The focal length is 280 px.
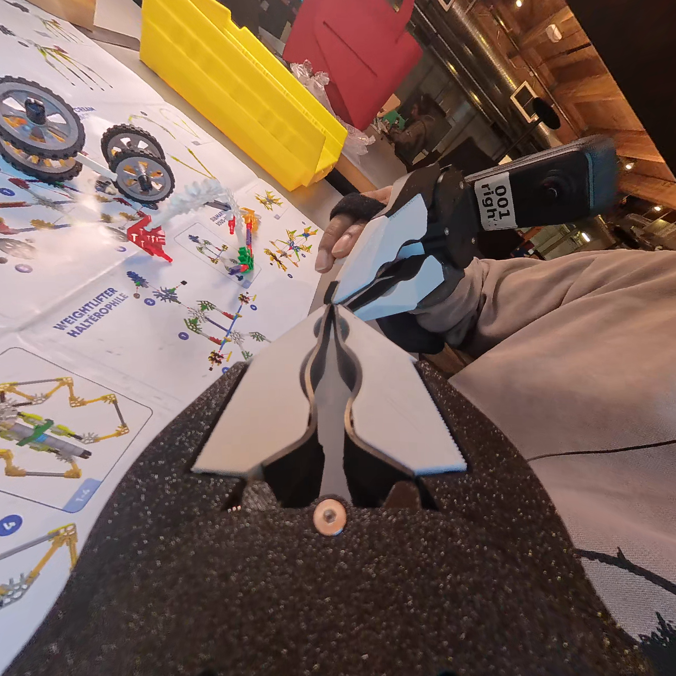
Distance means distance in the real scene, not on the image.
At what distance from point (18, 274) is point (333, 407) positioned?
8.79 inches

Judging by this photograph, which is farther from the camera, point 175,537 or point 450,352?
point 450,352

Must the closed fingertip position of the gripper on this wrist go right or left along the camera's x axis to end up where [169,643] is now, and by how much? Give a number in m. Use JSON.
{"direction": "left", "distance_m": 0.023}

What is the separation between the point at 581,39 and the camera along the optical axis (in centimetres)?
389.7

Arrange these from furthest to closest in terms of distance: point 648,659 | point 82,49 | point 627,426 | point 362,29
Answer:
point 362,29 > point 82,49 > point 627,426 > point 648,659

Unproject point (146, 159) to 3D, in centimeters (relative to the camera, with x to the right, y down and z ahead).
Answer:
(-15.1, -14.1, 22.4)

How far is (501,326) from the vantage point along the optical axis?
0.382 meters

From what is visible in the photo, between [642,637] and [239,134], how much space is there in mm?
615

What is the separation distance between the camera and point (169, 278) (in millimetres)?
223

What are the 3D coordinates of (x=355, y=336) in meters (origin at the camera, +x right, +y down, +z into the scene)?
(0.007, -0.001, 0.111)

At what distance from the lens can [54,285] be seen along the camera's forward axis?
16.7 centimetres

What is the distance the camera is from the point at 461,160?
122.3 centimetres

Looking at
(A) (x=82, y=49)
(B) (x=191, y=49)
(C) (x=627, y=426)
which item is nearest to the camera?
(C) (x=627, y=426)

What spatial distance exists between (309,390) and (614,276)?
37.0 centimetres

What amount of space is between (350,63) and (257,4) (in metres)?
0.320

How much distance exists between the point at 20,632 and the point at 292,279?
0.961 ft

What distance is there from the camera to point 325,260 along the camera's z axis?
0.686 feet

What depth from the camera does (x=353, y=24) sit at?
30.04 inches

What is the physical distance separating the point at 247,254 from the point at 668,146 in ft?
16.250

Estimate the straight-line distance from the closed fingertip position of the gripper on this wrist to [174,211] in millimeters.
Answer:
141

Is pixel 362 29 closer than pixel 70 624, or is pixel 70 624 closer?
pixel 70 624

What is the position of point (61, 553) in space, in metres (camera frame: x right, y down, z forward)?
(-0.110, 0.086, 0.113)

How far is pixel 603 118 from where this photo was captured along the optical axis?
4.523 metres

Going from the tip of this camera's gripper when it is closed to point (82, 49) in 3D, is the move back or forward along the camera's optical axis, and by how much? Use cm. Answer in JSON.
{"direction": "forward", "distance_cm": 17.3}

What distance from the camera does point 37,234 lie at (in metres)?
0.178

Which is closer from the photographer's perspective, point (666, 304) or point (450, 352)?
point (666, 304)

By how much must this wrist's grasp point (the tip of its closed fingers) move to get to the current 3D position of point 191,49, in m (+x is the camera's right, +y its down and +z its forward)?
(-0.196, -0.372, 0.227)
